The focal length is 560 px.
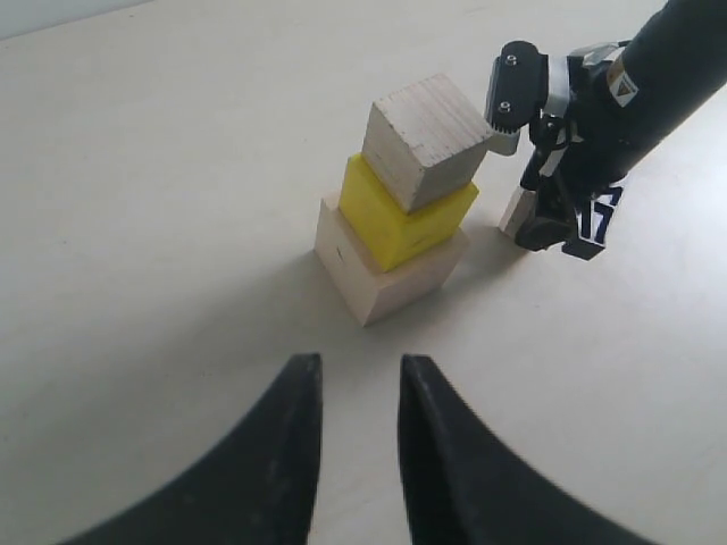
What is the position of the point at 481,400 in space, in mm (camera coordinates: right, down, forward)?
(91, 116, 425)

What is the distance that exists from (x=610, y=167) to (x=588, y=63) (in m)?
0.066

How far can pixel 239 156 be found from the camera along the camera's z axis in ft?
1.658

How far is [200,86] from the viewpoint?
1.764ft

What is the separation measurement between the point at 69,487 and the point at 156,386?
0.079 metres

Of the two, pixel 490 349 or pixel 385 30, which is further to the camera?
pixel 385 30

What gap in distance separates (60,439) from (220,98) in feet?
1.052

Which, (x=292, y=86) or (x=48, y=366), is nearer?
(x=48, y=366)

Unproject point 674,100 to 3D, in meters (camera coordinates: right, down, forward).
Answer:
(0.166, -0.078, 0.299)

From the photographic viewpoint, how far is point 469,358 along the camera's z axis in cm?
44.0

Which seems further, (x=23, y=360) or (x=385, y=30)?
(x=385, y=30)

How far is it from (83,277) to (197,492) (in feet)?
1.350

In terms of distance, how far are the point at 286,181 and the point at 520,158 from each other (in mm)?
228

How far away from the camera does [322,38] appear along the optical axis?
23.24 inches

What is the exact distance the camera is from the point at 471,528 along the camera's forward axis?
6.8 cm

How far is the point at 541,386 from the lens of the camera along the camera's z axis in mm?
437

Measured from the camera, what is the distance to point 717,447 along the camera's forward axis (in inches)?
17.04

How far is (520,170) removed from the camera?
539 mm

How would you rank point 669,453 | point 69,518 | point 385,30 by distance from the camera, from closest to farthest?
point 69,518
point 669,453
point 385,30

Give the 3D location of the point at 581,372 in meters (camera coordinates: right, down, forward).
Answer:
(0.174, 0.100, 0.447)

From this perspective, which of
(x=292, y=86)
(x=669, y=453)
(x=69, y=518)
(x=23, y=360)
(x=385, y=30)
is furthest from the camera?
(x=385, y=30)

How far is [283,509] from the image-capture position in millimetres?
87

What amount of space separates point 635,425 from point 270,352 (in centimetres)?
28.4
